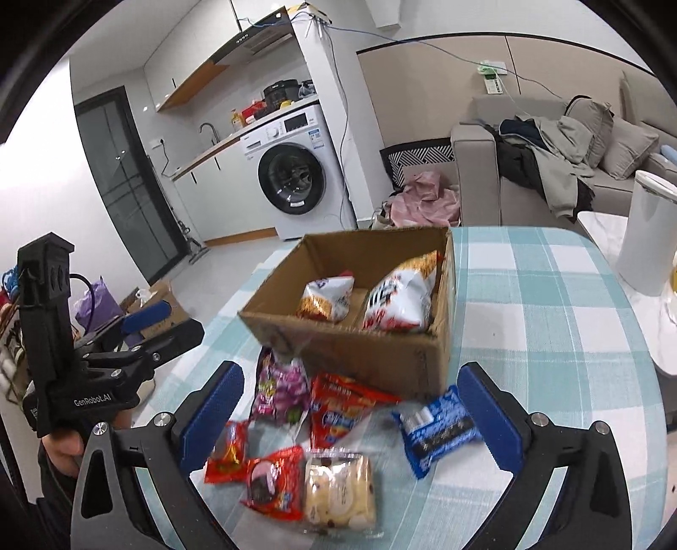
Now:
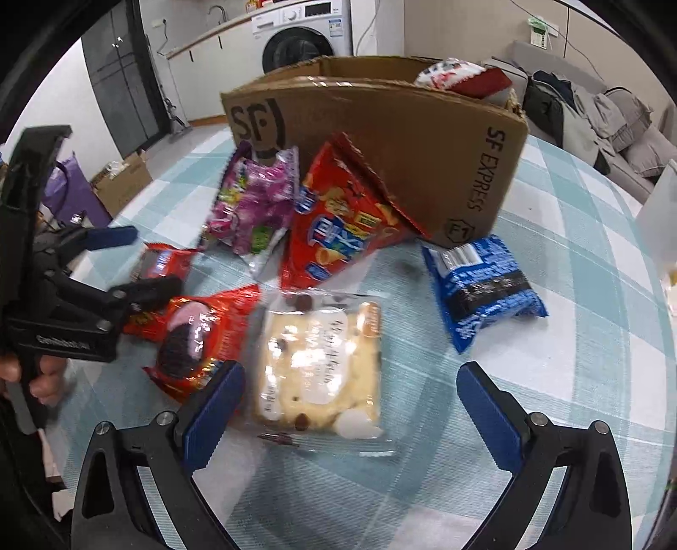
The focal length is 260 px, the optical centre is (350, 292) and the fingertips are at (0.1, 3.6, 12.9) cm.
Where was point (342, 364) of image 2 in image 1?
[350, 493]
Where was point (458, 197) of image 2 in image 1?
[412, 382]
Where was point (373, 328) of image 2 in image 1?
[365, 472]
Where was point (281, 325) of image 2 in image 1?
[314, 475]
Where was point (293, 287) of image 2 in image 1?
[319, 448]
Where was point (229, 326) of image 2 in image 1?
[288, 472]
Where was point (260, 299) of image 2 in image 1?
[302, 453]
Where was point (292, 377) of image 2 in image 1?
[324, 501]
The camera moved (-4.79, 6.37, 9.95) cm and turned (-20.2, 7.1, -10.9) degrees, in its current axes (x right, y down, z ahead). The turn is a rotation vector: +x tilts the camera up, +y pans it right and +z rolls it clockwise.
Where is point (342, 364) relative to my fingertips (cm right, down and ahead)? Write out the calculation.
Match in image 1: (350, 493)
Lens distortion: too large to triangulate
Depth by eye ≈ 12.3 cm
Right of the camera = (x - centre x) · depth / focal length = (342 - 350) · 12.3 / 260 = -0.4 cm
Down from the camera = (y - centre y) · depth / focal length = (364 - 292) · 12.3 / 260 = 3.4 cm
From the fingertips = (right, down, depth) - fingertips = (-0.4, 3.4, 12.3) - (0.1, 3.6, 12.9) = (-0.5, -0.2, -0.6) cm
Would closing now pinch that exact spot? yes
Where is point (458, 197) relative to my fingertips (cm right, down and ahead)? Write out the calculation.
Match in image 1: (412, 382)
Lens distortion: too large to triangulate
Depth by eye ≈ 14.2 cm
Right of the camera ≈ 6.6 cm
Down from the camera ≈ -5.8 cm
From the fingertips = (right, down, depth) - fingertips = (6.6, -5.8, 14.2) - (0.1, 3.6, 12.9) = (6.5, -9.4, 1.3) cm
Would closing now pinch that exact spot? no
